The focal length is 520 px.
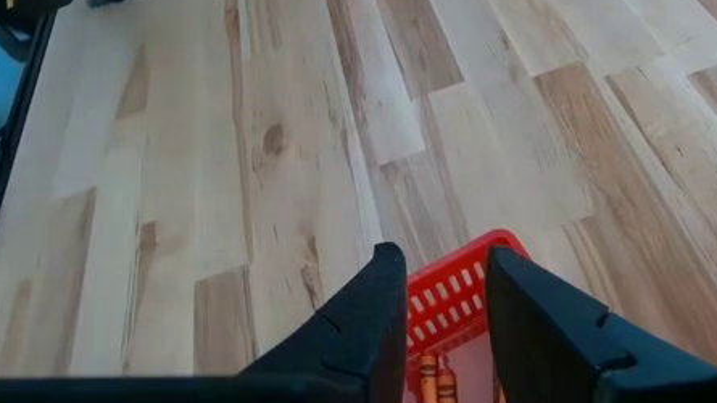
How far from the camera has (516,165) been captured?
12.95 inches

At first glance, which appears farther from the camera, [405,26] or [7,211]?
[7,211]

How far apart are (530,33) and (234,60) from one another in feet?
0.860

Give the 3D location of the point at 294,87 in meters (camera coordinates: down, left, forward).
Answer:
(-0.095, 0.052, 0.435)

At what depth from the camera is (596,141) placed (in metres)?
0.319

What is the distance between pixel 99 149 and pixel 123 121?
0.032 m

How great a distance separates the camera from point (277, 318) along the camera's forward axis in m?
0.328

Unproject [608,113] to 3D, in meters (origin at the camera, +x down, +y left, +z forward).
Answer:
(-0.058, -0.164, 0.326)

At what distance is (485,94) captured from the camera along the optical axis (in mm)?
366

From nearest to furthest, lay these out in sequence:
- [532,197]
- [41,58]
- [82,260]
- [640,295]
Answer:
[640,295], [532,197], [82,260], [41,58]

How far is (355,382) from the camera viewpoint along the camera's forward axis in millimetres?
56

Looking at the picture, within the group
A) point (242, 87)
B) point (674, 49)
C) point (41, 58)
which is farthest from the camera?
point (41, 58)

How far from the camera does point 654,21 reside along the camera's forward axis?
352 millimetres

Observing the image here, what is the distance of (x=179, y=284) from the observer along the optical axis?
0.365 metres

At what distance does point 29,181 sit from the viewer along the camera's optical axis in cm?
47.6

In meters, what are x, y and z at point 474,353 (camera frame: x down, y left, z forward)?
(0.080, -0.062, 0.275)

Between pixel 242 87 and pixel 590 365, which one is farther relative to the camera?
pixel 242 87

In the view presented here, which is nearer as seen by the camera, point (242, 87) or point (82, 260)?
point (82, 260)

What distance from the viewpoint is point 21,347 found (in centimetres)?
38.1

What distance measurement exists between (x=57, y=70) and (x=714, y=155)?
601mm

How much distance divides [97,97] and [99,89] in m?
0.011

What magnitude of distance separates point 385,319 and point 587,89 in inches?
12.73

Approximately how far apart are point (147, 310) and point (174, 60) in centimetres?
25.5
